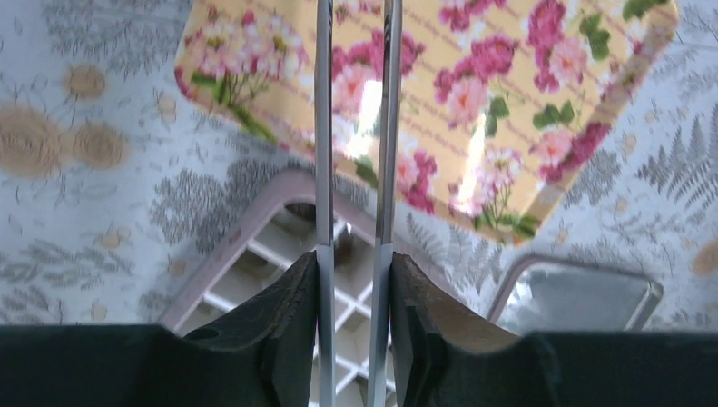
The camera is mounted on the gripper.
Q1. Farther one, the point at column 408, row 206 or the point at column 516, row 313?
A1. point at column 516, row 313

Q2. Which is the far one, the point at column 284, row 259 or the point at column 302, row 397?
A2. point at column 284, row 259

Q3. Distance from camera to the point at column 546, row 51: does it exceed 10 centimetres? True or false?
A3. True

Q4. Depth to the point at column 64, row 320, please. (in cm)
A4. 28.5

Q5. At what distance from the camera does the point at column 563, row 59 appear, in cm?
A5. 28.4

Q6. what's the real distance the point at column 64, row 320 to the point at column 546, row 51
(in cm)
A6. 40.2

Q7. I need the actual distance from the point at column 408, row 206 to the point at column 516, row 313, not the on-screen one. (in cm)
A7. 17.0

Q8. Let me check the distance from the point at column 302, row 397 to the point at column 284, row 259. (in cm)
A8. 16.0

